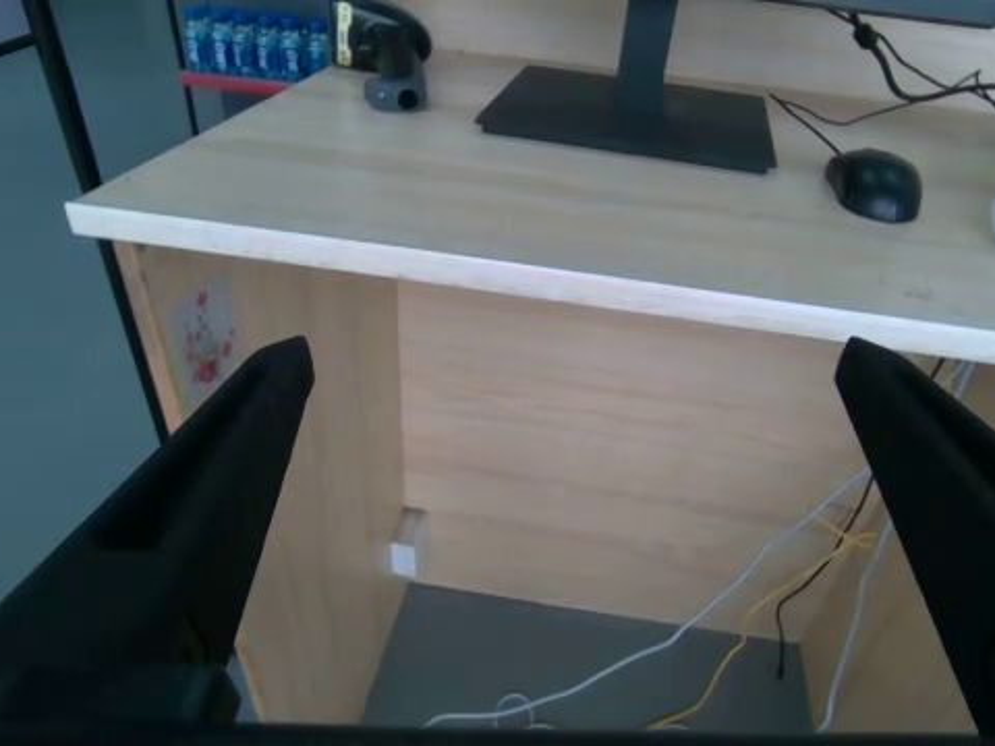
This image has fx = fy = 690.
Verify: width of the mouse @ column 873, row 179 > 4 cm?
(1) Yes
(2) No
Answer:
1
